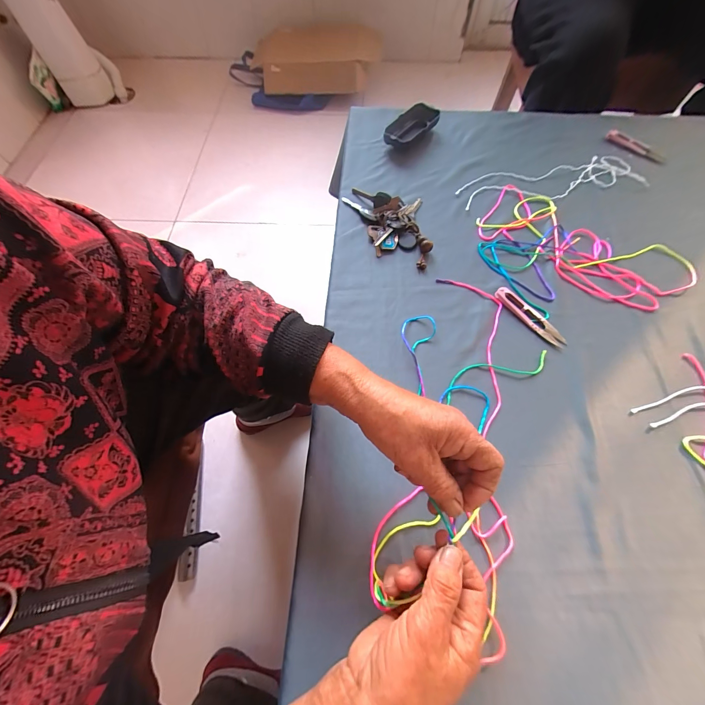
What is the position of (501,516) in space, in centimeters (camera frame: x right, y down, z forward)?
(14.6, 16.1, 30.8)

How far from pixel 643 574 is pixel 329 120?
1.734m

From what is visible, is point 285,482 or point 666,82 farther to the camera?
point 666,82

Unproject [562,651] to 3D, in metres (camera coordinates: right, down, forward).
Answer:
(0.180, 0.257, 0.270)

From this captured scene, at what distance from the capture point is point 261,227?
110.3 cm

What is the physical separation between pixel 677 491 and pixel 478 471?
0.842 feet

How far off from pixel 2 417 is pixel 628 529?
49.4cm

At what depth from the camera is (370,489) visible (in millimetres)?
323

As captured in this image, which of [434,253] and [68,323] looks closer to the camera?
[68,323]

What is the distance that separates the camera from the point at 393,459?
231 mm

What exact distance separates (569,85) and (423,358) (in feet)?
2.258

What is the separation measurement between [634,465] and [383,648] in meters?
0.316

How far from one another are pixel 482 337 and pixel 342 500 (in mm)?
252

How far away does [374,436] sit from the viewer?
0.235m

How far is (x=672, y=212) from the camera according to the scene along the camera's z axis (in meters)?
0.480

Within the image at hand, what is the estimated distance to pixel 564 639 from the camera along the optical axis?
0.273 metres

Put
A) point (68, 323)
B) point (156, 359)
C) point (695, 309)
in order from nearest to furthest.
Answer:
point (68, 323), point (156, 359), point (695, 309)

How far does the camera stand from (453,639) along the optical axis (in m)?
0.199

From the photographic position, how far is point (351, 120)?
23.91 inches

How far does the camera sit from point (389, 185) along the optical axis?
1.692ft

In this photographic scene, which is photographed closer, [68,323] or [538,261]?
[68,323]

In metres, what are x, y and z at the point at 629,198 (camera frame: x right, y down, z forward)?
(0.446, -0.248, 0.505)

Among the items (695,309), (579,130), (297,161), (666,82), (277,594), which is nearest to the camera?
(695,309)
